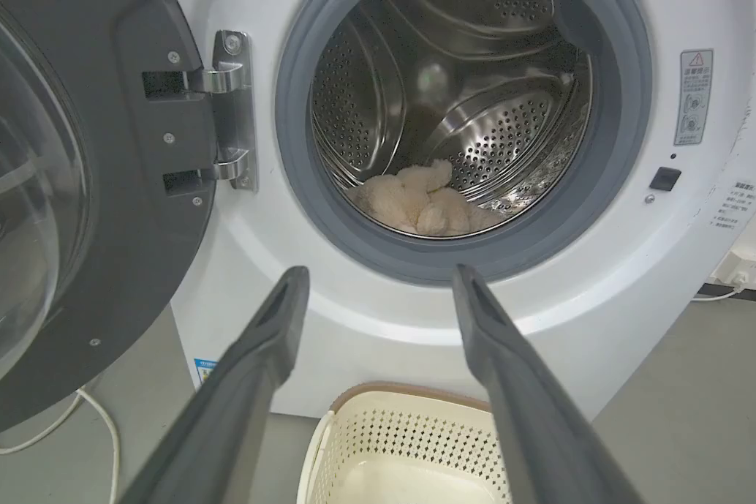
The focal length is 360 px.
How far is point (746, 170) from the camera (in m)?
0.307
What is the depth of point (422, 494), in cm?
51.2
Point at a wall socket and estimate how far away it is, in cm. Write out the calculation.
Pixel: (743, 262)
Opposite edges: (728, 284), (752, 252)
Span in pixels = √((752 − 728)² + (284 − 252)²) = 40 px
Actual span ≈ 10.8 cm
Distance from the camera = focal length × actual span / span in pixels = 360 × 10.8 / 40 = 97.2 cm
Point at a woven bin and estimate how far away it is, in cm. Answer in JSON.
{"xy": [403, 461], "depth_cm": 54.2}
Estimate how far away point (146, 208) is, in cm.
28.1
